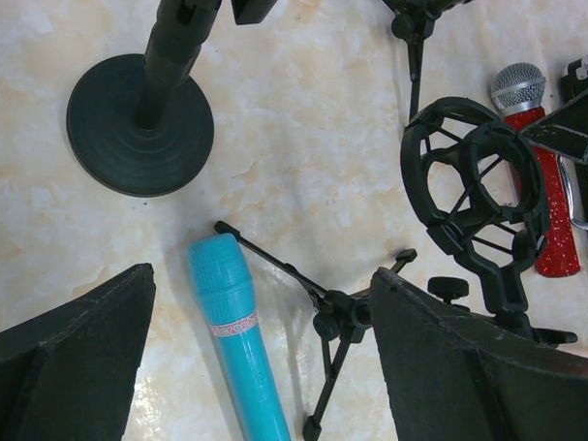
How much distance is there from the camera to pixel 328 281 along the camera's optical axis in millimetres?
381

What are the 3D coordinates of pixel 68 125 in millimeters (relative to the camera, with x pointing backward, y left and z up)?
(-288, 163, 69)

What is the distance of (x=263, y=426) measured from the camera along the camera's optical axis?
31.1 cm

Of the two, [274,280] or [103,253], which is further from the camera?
[274,280]

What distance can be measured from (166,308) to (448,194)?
31.1 cm

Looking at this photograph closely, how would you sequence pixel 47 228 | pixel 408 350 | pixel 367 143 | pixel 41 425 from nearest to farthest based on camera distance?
pixel 41 425, pixel 408 350, pixel 47 228, pixel 367 143

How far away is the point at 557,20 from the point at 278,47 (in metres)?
0.41

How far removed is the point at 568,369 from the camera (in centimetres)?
6.6

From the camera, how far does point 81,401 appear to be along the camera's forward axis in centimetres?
8.8

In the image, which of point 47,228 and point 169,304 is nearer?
point 47,228

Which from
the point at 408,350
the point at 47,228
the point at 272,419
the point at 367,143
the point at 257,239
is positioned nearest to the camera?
the point at 408,350

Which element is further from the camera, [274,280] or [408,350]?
[274,280]

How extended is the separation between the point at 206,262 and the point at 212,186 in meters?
0.07

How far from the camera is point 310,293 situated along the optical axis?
1.150 feet

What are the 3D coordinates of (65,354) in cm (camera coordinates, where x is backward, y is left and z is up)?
(-8.1, 4.6, -2.7)

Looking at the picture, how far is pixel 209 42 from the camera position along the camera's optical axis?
0.35m

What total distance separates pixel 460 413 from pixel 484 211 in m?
0.14

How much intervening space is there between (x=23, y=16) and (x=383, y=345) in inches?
12.99

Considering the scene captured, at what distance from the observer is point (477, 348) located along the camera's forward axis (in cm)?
8.1

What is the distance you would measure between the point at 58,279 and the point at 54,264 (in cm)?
1.1

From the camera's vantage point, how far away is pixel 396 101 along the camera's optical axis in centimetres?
43.5

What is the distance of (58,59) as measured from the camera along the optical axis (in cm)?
29.5

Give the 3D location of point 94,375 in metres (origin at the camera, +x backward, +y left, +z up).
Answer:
(-0.095, 0.047, -0.037)
